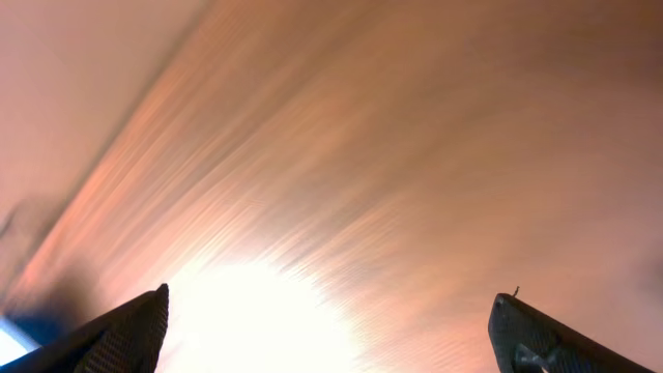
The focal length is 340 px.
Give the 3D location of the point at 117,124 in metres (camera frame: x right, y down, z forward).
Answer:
(-0.236, -0.068, 0.374)

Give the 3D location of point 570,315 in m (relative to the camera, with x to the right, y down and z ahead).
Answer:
(0.162, 0.087, 0.223)

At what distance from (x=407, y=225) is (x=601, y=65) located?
163 mm

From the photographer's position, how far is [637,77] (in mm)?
205

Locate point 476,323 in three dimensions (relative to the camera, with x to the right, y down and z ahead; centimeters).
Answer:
(10.8, 10.2, 24.5)

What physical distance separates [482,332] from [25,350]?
463 millimetres

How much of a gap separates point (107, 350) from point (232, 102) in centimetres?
27.3

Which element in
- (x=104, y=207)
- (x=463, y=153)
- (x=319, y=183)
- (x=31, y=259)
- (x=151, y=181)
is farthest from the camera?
(x=31, y=259)

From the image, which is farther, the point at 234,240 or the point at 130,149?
the point at 130,149

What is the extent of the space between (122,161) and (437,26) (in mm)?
348

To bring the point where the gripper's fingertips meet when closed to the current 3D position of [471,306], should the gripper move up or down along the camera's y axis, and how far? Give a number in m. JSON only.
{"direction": "down", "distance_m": 0.054}

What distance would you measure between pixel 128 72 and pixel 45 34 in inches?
2.63

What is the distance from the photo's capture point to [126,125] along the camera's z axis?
36.9cm

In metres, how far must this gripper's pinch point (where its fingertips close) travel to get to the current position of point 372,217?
0.179

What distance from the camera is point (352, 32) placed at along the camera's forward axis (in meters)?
0.270

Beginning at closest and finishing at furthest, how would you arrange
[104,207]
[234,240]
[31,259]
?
[234,240]
[104,207]
[31,259]

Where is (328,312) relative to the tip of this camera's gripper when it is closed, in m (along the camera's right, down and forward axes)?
(0.001, 0.074, 0.193)

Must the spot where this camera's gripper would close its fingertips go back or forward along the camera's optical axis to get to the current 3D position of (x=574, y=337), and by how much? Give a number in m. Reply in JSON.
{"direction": "back", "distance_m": 0.027}

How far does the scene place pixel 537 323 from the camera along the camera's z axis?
0.074 metres

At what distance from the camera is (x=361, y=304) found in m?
0.277

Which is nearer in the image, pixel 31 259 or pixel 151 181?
pixel 151 181

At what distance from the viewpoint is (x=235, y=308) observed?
1.064 ft

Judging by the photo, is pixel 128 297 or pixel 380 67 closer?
pixel 380 67

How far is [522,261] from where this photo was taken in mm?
232

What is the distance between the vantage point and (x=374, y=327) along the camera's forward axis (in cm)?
27.4

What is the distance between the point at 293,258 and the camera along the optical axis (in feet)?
0.978

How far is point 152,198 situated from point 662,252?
423mm
